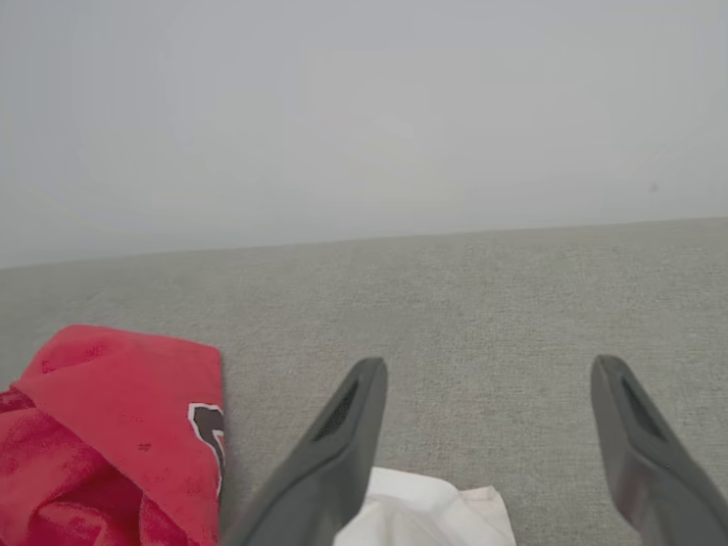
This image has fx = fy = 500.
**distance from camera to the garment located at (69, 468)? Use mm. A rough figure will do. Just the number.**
254

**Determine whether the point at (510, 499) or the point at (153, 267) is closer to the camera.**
point at (510, 499)

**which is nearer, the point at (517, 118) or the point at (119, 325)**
point at (119, 325)

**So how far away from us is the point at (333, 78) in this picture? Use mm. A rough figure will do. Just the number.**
545

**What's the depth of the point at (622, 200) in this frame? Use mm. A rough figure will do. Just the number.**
545

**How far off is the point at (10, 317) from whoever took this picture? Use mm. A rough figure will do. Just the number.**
498

